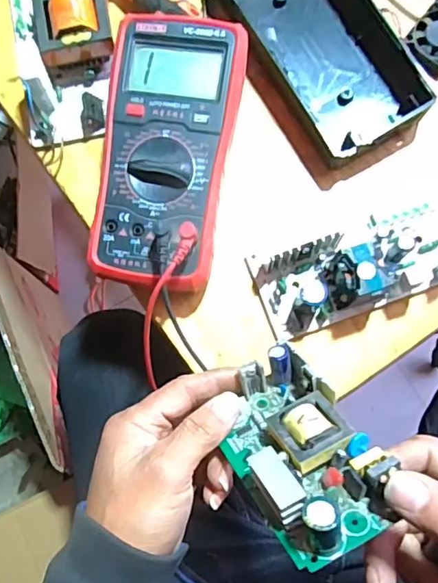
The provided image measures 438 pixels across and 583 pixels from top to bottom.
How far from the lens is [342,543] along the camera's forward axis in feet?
0.812

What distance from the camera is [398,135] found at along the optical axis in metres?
0.421

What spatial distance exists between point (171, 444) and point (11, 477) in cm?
56.2

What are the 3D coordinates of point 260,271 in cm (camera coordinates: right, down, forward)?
(3.0, -1.3, 39.5)

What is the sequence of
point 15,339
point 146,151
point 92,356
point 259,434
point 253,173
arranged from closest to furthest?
point 259,434 → point 146,151 → point 253,173 → point 92,356 → point 15,339

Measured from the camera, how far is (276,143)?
422 millimetres

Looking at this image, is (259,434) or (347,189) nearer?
(259,434)

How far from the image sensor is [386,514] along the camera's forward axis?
0.256m

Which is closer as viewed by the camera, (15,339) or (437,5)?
(437,5)

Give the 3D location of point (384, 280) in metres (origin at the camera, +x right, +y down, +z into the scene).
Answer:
(0.107, -0.006, 0.351)

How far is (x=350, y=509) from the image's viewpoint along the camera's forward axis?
262 mm

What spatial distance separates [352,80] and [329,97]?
0.021 metres

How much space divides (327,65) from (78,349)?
0.308 m

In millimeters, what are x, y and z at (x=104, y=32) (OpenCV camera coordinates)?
(-85, -188, 415)

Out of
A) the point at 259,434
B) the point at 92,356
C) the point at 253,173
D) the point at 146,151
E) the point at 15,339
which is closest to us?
the point at 259,434

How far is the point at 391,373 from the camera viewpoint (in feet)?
2.994

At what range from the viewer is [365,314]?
1.272ft

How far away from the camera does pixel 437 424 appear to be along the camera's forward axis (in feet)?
1.949

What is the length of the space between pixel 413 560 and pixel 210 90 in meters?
0.326

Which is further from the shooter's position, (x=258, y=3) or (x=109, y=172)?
(x=258, y=3)

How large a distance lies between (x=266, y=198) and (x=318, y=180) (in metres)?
0.041

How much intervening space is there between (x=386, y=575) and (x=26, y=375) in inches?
16.79

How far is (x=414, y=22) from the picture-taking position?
0.430 meters
